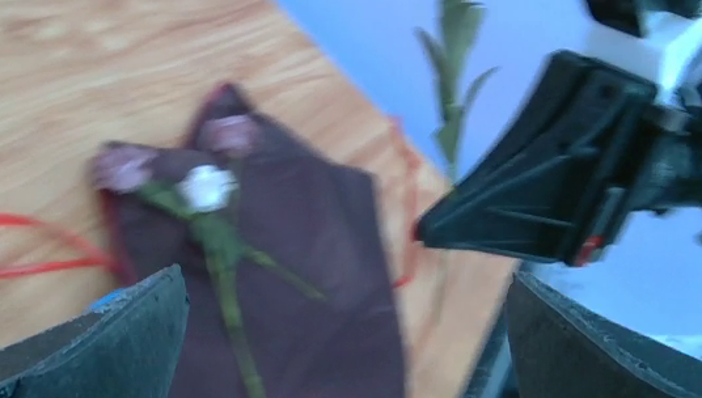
Tell me how far into the scene the spot at pixel <521, 282> sits, measured from the camera. (Unit: centimetres) 14 centimetres.
Determine the distance from the spot at pixel <377, 317> to the spot at pixel <521, 282>. (Unit: centimetres) 43 centimetres.
Can you estimate how far the spot at pixel <308, 227> is from the spot at pixel <80, 168>, in centimetres? 22 centimetres.
What's the depth of the spot at pixel <80, 168> in this frame, in centimetres? 48 centimetres.
